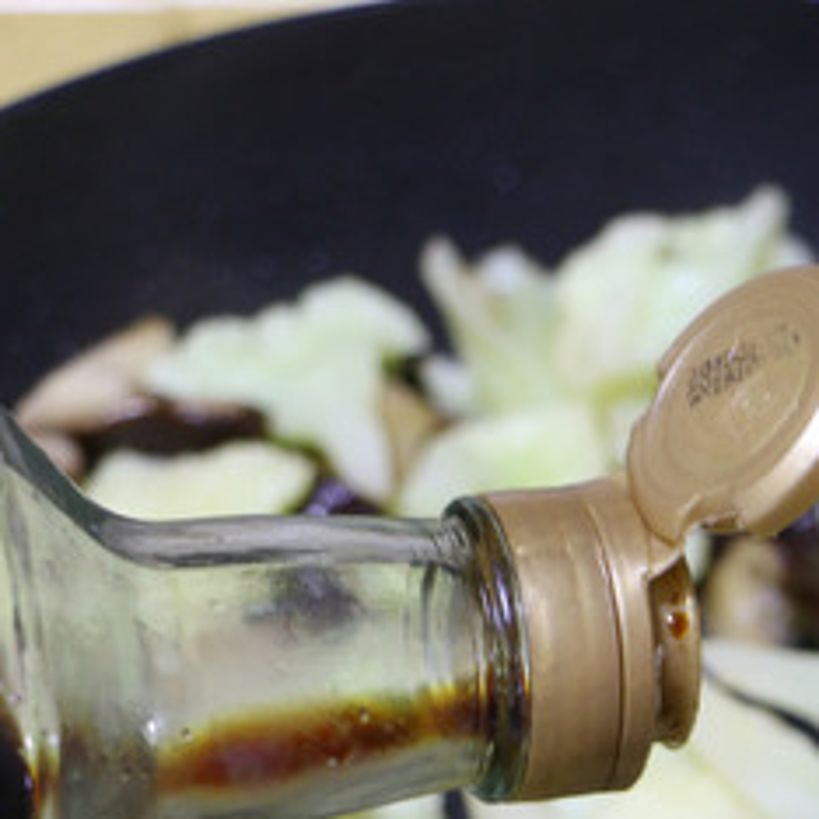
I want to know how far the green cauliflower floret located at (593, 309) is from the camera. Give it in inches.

around 21.4 inches

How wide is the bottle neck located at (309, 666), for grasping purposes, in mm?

around 31 millimetres

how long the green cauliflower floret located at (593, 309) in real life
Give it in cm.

around 5.6 centimetres

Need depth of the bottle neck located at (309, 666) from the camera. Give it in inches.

around 15.3 inches

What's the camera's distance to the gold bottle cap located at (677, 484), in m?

around 0.379 metres

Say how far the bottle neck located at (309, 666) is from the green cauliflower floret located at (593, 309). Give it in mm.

around 167 millimetres

